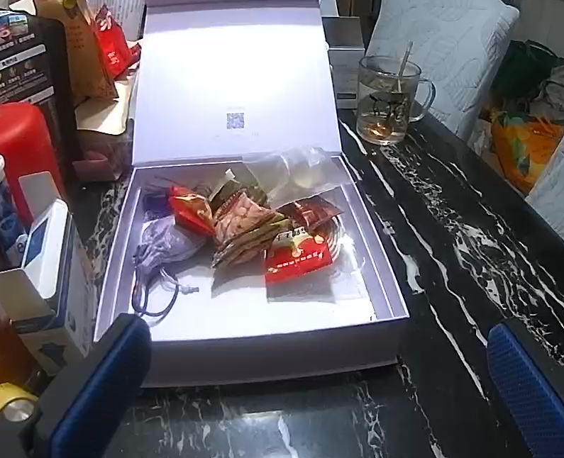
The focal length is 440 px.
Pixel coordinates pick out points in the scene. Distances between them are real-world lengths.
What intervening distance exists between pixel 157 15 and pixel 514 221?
1.640 feet

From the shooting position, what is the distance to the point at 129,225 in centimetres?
39.3

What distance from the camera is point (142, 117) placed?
44.4 cm

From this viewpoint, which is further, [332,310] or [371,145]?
[371,145]

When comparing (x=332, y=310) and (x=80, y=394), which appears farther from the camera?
(x=332, y=310)

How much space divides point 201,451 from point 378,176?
1.250 feet

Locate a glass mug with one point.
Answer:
(389, 103)

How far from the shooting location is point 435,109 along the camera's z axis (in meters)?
0.804

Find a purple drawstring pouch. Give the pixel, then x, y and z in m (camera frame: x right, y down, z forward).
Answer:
(167, 244), at (-0.101, 0.015, 0.377)

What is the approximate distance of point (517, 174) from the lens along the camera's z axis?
140.5 cm

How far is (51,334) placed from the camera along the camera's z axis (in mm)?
274

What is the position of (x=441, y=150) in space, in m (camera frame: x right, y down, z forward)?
(0.226, -0.110, 0.583)

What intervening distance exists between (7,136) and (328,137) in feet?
1.039

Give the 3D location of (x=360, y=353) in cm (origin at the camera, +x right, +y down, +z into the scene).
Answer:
(5.5, 9.1, 30.4)

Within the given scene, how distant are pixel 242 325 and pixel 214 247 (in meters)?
0.093

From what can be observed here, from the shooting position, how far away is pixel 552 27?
184.7cm

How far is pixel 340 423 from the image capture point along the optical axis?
28.6cm

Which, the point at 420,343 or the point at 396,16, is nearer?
the point at 420,343

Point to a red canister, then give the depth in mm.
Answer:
(15, 149), 305 mm

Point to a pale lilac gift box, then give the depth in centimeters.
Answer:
(374, 358), 31.0 centimeters

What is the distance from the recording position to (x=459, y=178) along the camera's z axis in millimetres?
527
